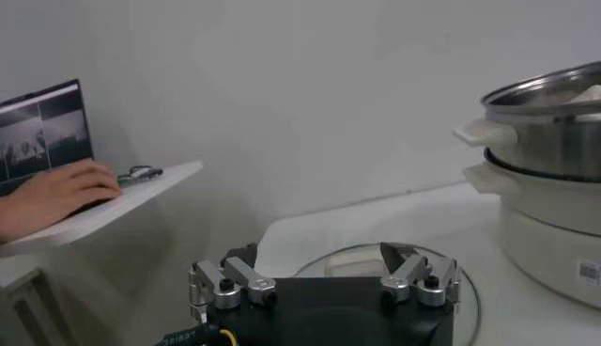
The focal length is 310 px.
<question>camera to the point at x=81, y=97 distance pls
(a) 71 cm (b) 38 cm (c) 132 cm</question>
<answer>(a) 71 cm</answer>
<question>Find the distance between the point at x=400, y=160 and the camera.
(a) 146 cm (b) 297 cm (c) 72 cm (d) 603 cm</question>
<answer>(c) 72 cm</answer>
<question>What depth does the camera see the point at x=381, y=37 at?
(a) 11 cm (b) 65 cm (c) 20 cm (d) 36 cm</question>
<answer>(b) 65 cm</answer>
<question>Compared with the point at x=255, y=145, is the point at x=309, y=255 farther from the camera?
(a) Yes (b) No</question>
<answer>(b) No</answer>
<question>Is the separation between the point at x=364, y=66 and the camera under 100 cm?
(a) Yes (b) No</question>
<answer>(a) Yes</answer>
